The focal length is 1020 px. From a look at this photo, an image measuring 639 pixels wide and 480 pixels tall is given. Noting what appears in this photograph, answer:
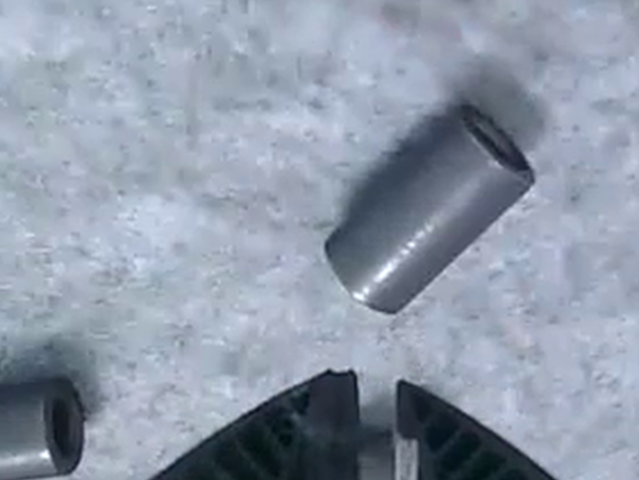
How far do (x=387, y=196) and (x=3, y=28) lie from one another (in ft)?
0.226

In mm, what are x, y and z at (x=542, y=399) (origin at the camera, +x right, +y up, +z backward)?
(44, -31, -198)

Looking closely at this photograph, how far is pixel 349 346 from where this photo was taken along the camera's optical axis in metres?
0.197

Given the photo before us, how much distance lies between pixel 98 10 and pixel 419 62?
0.053 metres

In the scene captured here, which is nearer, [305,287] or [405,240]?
[405,240]

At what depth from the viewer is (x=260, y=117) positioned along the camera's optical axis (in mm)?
178

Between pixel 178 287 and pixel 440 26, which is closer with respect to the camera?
pixel 440 26

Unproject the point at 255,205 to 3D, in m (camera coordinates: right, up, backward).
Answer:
(-0.011, 0.006, -0.186)

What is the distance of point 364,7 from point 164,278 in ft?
0.207

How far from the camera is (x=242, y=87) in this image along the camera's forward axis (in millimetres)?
176

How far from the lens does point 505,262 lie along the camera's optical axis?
0.609ft

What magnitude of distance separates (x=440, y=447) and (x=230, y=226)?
8.4cm

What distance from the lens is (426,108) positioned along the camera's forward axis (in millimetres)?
174

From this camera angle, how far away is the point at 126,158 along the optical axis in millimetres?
184

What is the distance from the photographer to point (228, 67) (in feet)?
0.574

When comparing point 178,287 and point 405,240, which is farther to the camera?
point 178,287

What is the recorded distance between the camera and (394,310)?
177 millimetres

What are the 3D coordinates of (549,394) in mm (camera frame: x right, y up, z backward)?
(45, -30, -197)

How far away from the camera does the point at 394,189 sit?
0.169 meters

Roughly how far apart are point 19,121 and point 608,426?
0.124 meters

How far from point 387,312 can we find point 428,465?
65mm
